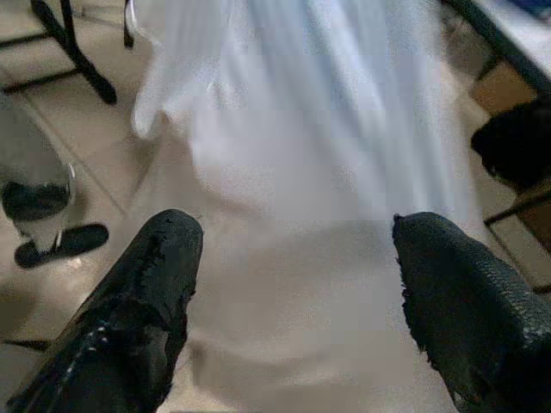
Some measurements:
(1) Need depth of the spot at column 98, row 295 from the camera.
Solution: 62 mm
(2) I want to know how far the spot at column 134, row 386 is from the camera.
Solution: 60 mm
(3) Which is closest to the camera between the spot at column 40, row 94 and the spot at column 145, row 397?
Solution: the spot at column 145, row 397
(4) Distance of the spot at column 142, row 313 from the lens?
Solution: 61 mm
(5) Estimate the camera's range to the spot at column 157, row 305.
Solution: 64 mm
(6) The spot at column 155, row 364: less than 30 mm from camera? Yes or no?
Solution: no
